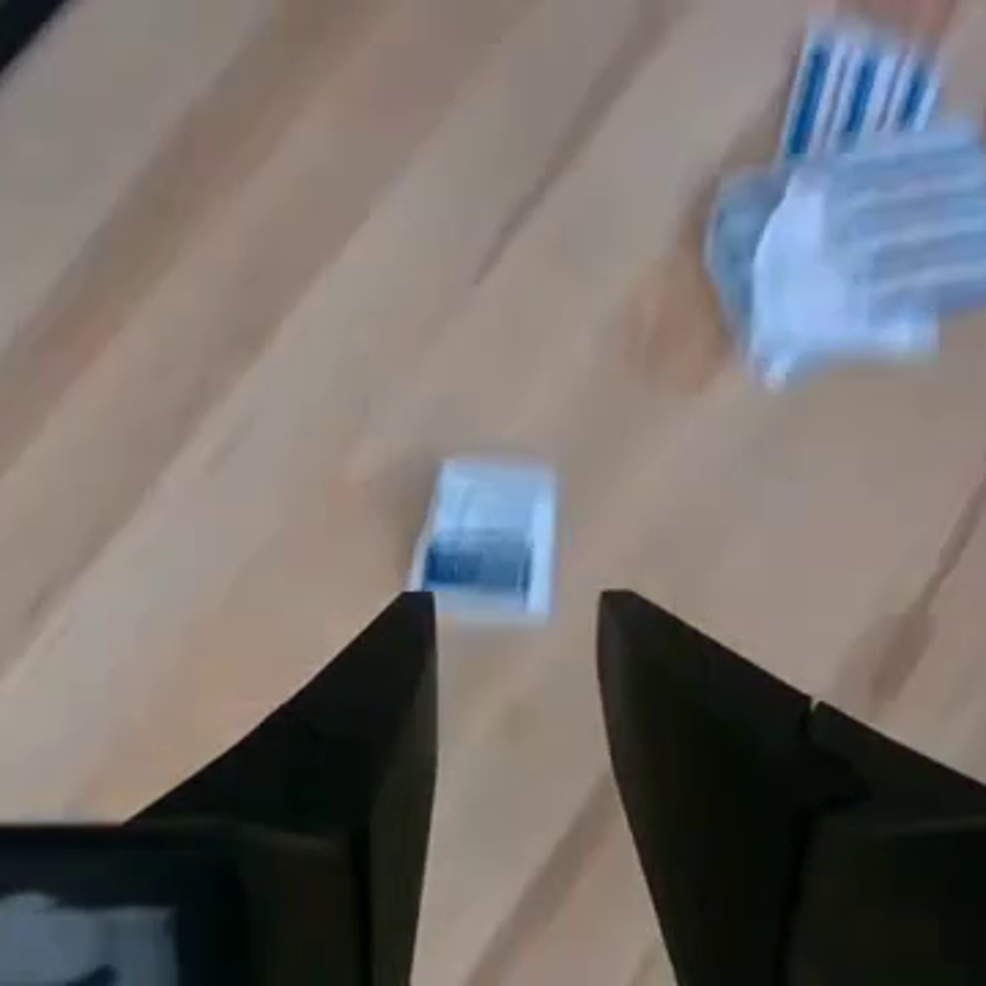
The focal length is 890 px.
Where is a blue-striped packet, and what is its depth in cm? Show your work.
Location: (869, 83)
Endpoints: (792, 85), (929, 116)
Size in the image = √((929 − 792)² + (116 − 85)²) = 140 px
Real size ≈ 5.0 cm
Depth = focal length × real size ÷ size in the image = 890 × 5.0 ÷ 140 = 31.8 cm
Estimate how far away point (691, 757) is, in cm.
8.4
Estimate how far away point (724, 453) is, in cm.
30.4
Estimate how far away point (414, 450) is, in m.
0.303
